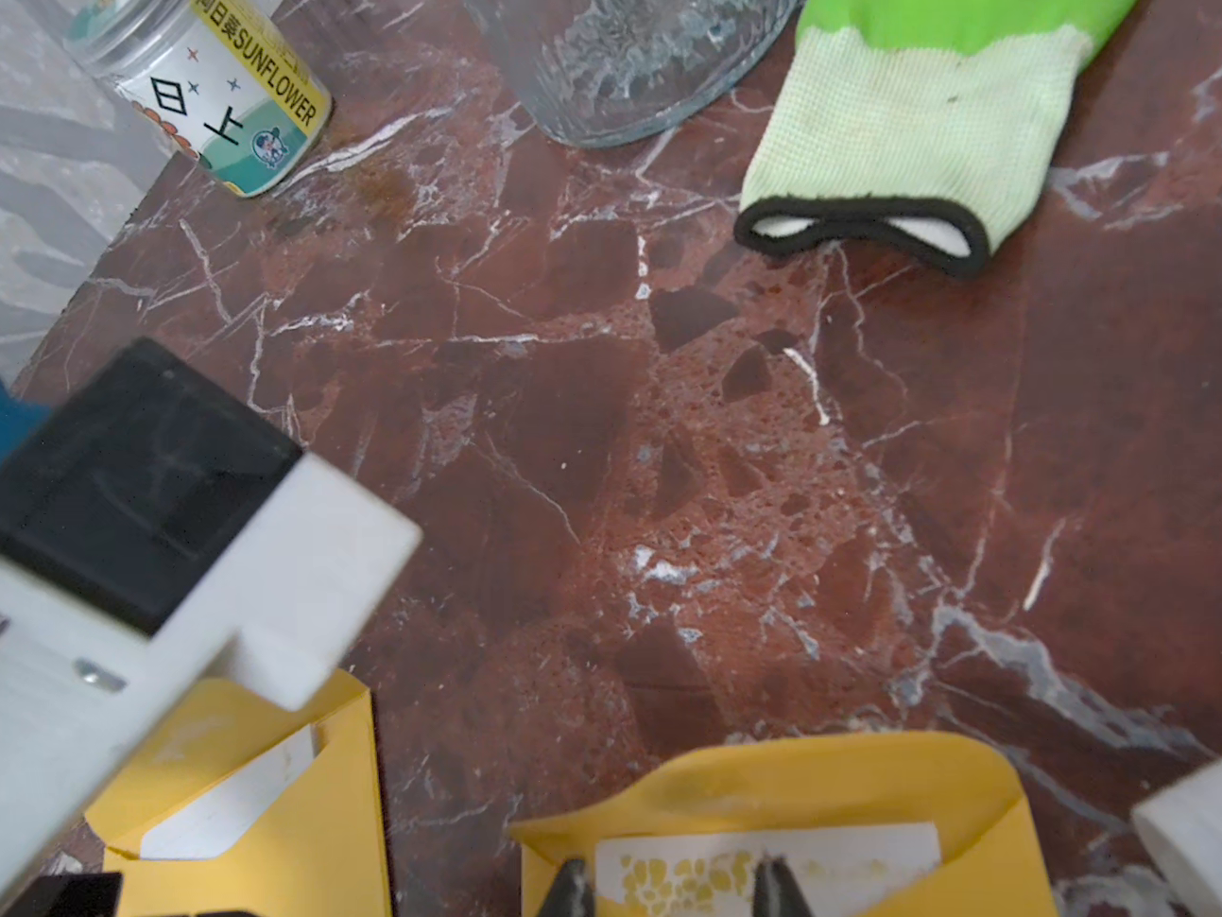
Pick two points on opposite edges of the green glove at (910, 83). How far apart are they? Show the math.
Actual size ≈ 7.8 cm
Endpoints: (796, 44), (1059, 135)
Size in pixels = √((1059 − 796)² + (135 − 44)²) = 278 px
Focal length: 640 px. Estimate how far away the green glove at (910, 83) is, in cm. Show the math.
Depth = focal length × actual size / size in pixels = 640 × 7.8 / 278 = 18.0 cm
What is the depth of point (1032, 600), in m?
0.133
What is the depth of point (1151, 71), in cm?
17.0
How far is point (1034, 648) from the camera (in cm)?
13.0
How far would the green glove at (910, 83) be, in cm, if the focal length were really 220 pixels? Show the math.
Depth = focal length × actual size / size in pixels = 220 × 7.8 / 278 = 6.2 cm
